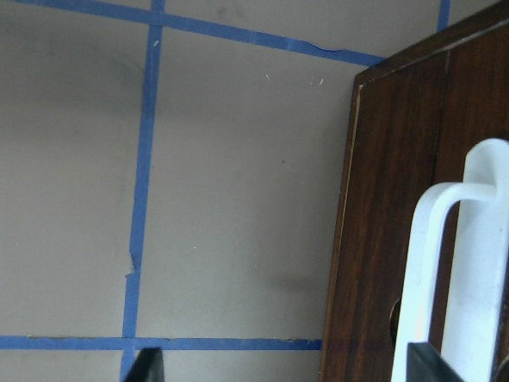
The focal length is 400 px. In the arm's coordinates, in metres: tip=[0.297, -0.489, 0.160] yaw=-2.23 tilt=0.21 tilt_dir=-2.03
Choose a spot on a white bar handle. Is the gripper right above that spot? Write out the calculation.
White bar handle: pixel (487, 191)
Spot straight below the gripper: (226, 270)
Gap right in the image ≈ 0.089 m
Gap up in the image ≈ 0.064 m
Image right, in the arm's axes = (cos(yaw), sin(yaw)) = (cos(-2.23), sin(-2.23)) = (-0.612, -0.790)
Image up, in the arm's axes = (-sin(yaw), cos(yaw)) = (0.790, -0.612)
Move = gap right × image right + gap up × image up = 0.089 × (-0.612, -0.790) + 0.064 × (0.790, -0.612) = (-0.004, -0.109) m
Goal = tip + move = (0.297, -0.489) + (-0.004, -0.109) = (0.293, -0.598) m
Length of the move = √((-0.004)² + (-0.109)²) = 0.109 m
Lined up (within 0.02 m)? 0.109 ≥ 0.02, so no
